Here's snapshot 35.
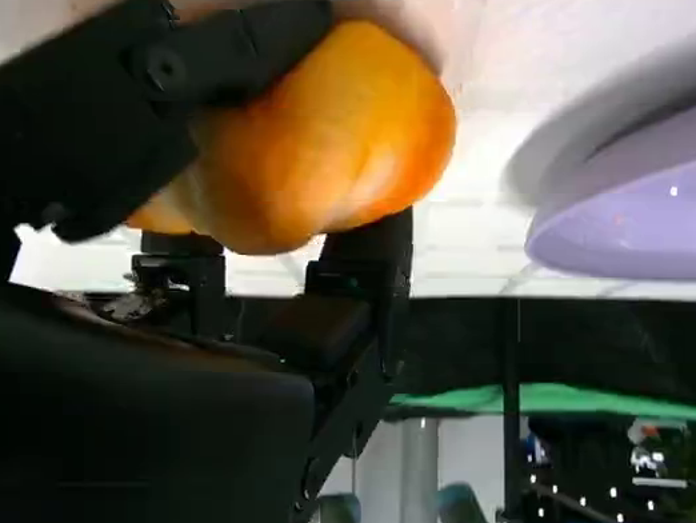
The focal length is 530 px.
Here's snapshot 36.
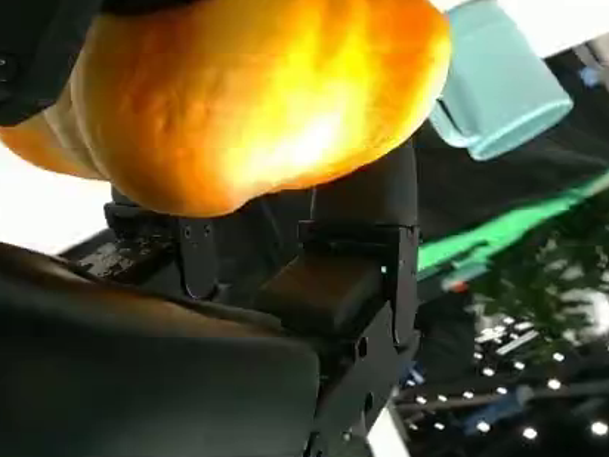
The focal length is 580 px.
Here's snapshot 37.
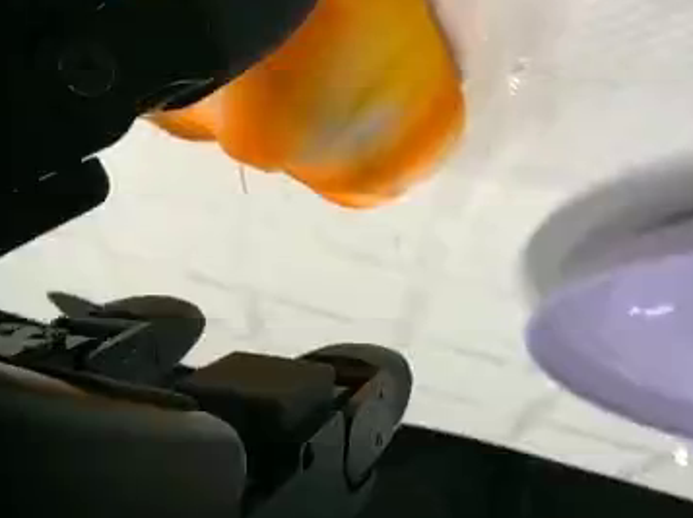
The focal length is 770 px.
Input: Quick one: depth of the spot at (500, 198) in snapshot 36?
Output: 907 millimetres
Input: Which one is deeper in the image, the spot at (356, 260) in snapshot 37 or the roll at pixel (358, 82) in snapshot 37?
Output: the spot at (356, 260) in snapshot 37
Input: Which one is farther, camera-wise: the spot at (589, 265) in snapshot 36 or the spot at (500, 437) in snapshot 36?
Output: the spot at (500, 437) in snapshot 36
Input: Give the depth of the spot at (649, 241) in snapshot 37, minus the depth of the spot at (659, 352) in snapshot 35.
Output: -539 millimetres
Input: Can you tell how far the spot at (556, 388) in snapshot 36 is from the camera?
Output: 3876 millimetres
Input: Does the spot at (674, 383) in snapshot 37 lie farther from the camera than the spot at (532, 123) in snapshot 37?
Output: yes
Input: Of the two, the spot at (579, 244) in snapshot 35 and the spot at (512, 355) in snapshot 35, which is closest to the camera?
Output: the spot at (579, 244) in snapshot 35
